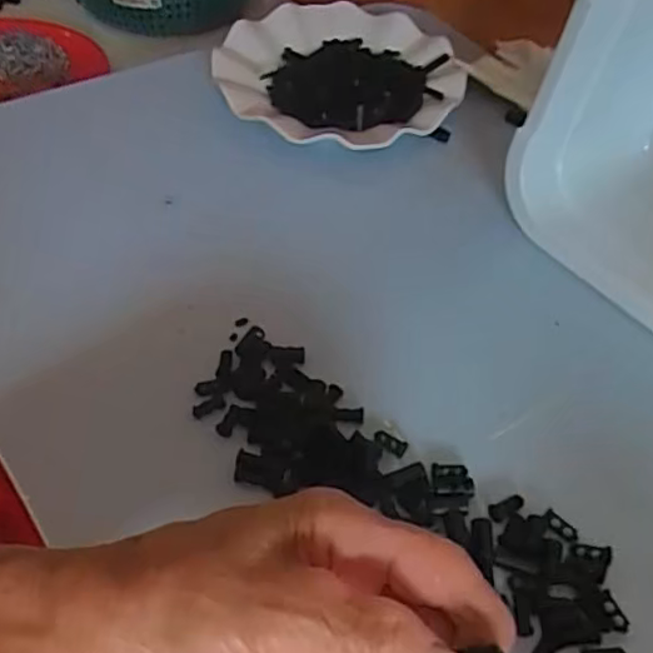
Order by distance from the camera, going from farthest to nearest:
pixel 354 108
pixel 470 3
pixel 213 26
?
pixel 470 3 > pixel 213 26 > pixel 354 108

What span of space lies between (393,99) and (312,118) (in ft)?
0.210

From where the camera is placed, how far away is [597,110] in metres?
0.431

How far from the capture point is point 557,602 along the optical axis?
0.304 metres

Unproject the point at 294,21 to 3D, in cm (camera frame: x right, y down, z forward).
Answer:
(-2.6, -24.4, 57.6)

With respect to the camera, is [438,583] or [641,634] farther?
[641,634]

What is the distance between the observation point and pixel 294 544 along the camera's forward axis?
0.744ft

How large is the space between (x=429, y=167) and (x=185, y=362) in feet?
0.866

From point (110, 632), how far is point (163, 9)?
2.156 feet

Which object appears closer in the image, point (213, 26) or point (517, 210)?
point (517, 210)

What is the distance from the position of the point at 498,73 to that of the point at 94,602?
509 mm

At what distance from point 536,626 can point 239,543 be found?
14.5 centimetres

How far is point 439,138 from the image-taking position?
0.511 metres

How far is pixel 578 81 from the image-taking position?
412mm

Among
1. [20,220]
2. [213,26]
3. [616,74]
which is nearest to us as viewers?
[616,74]

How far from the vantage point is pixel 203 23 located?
2.433 feet

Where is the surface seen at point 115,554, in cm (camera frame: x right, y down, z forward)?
(-6.8, 7.3, 23.2)

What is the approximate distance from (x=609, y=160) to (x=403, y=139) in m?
0.129

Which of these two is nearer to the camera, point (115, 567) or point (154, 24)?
point (115, 567)

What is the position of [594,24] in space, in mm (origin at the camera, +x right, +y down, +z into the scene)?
(141, -159, 384)

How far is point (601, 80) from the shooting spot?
41.6 centimetres

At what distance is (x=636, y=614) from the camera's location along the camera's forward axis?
0.301 m

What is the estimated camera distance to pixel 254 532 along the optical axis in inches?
8.83
